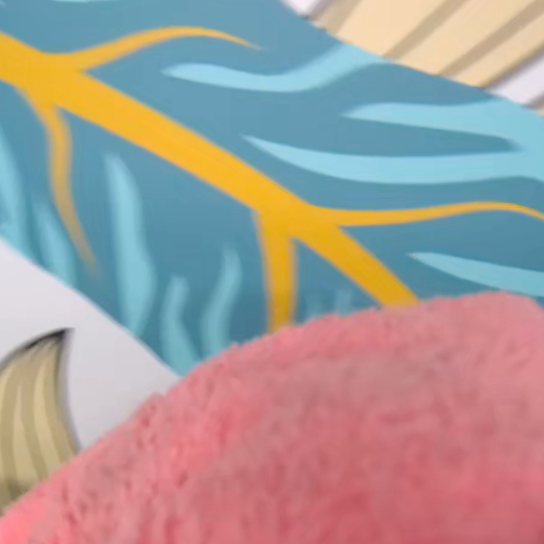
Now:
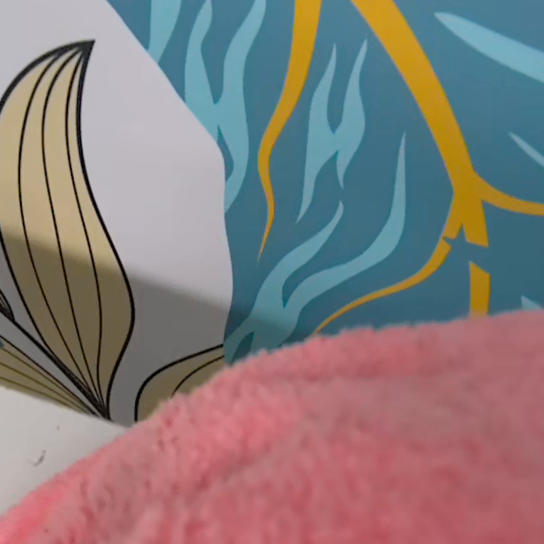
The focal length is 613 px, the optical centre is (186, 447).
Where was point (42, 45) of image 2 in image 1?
[17, 340]
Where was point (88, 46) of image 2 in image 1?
[65, 334]
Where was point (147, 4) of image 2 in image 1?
[119, 290]
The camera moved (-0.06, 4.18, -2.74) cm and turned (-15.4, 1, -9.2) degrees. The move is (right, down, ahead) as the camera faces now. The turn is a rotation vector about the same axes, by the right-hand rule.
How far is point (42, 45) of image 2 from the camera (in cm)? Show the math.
Match in image 1: (17, 340)
Lens distortion: small, but non-square pixels can throw off triangulation
Estimated depth ≈ 27.4 cm
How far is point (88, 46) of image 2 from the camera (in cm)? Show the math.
Match in image 1: (65, 334)
Lens distortion: small, but non-square pixels can throw off triangulation
Estimated depth ≈ 26.8 cm
